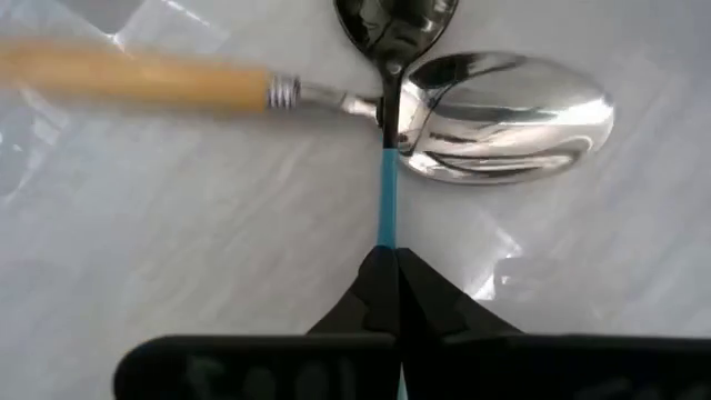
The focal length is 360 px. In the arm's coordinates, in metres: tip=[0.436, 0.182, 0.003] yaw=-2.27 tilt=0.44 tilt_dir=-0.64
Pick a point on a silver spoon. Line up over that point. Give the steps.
Silver spoon: pixel (506, 116)
Spot straight below the gripper: (392, 263)
Gap right in the picture ≈ 0.034 m
Gap up in the picture ≈ 0.045 m
Picture right, in the arm's axes = (cos(yaw), sin(yaw)) = (cos(-2.27), sin(-2.27)) = (-0.644, -0.765)
Picture up, in the arm's axes = (-sin(yaw), cos(yaw)) = (0.765, -0.644)
Move = gap right × picture right + gap up × picture up = 0.034 × (-0.644, -0.765) + 0.045 × (0.765, -0.644) = (0.013, -0.055) m
Goal = tip + move = (0.436, 0.182) + (0.013, -0.055) = (0.449, 0.127) m
Distance to move = √(0.013² + (-0.055)²) = 0.057 m
Lined up before moving (within 0.02 m)? 0.057 ≥ 0.02, so no
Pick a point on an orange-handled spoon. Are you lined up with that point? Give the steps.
Orange-handled spoon: pixel (134, 76)
Spot straight below the gripper: (392, 263)
Gap right in the picture ≈ -0.078 m
Gap up in the picture ≈ 0.057 m
Picture right, in the arm's axes = (cos(yaw), sin(yaw)) = (cos(-2.27), sin(-2.27)) = (-0.644, -0.765)
Picture up, in the arm's axes = (-sin(yaw), cos(yaw)) = (0.765, -0.644)
Move = gap right × picture right + gap up × picture up = -0.078 × (-0.644, -0.765) + 0.057 × (0.765, -0.644) = (0.094, 0.023) m
Goal = tip + move = (0.436, 0.182) + (0.094, 0.023) = (0.530, 0.205) m
Distance to move = √(0.094² + 0.023²) = 0.097 m
Lined up (within 0.02 m)? 0.097 ≥ 0.02, so no
